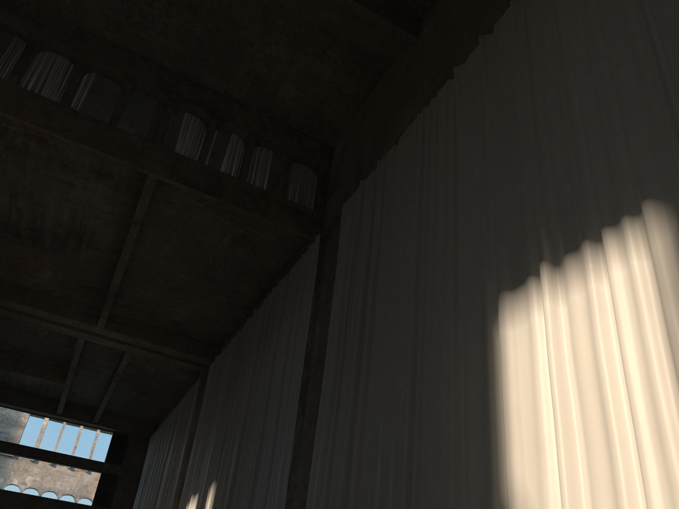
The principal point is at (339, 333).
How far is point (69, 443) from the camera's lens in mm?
49399

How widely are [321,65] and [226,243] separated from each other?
173 inches

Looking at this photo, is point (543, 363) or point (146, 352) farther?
point (146, 352)

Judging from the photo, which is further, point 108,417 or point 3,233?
point 108,417

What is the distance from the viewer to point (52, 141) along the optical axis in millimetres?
11255

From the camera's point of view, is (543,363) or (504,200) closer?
(543,363)

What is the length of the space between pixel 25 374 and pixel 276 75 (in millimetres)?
14427

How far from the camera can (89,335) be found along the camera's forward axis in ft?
56.6

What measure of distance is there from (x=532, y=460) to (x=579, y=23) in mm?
4505

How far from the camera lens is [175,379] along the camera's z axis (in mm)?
20890

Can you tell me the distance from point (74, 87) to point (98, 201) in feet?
8.25

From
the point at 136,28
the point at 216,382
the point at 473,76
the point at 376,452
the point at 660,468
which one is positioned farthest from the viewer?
the point at 216,382

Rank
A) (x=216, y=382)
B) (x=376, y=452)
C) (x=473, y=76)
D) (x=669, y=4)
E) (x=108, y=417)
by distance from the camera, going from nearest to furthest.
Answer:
(x=669, y=4)
(x=376, y=452)
(x=473, y=76)
(x=216, y=382)
(x=108, y=417)

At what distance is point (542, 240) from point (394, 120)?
19.6 ft

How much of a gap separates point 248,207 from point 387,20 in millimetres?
4263

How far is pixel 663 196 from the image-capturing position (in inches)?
173

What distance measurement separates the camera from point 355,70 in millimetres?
11790

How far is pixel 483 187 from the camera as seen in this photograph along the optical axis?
6.65 meters

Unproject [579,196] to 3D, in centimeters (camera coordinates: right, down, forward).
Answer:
(212, -121, 516)

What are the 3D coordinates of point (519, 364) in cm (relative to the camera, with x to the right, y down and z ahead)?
(162, 28, 524)

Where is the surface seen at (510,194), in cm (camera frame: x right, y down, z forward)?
(181, -148, 619)

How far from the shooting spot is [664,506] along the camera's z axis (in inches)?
142

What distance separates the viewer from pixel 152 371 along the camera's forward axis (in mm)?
20458
